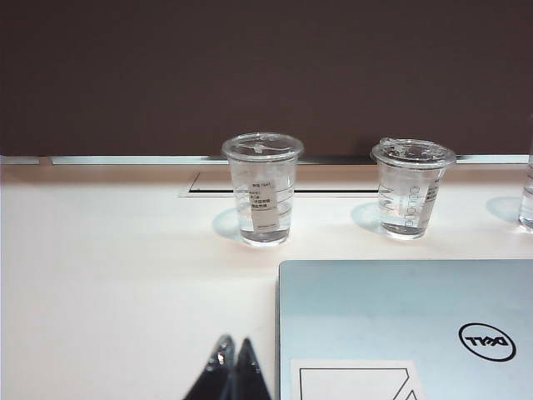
Operator: Are your fingers closer to the taller cup near column 261, row 157 or the round logo?
Robot: The round logo
